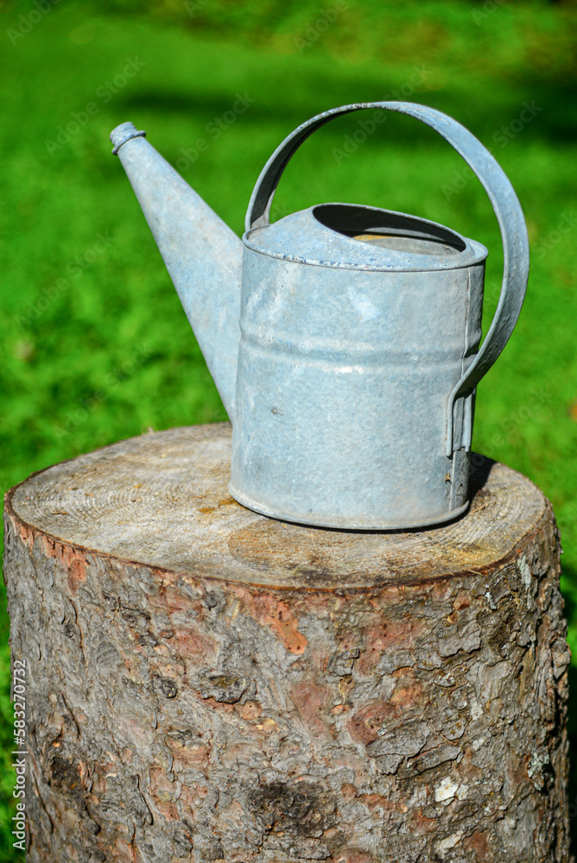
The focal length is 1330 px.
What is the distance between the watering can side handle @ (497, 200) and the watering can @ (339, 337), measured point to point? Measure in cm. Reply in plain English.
Approximately 14.5 cm.
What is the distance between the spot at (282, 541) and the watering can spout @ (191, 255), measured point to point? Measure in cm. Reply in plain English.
Approximately 24.7 cm.
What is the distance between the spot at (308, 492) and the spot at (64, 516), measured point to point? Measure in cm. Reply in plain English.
Approximately 19.2 cm.
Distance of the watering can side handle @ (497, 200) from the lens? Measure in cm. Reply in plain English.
89.8 cm or so.
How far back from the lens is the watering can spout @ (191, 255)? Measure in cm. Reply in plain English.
It's about 105.7 cm away.
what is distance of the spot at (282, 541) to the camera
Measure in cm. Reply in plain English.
Approximately 97.9 cm.
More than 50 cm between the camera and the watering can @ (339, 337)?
Yes.
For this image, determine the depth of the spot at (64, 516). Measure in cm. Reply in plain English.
I'd say 101.6 cm.
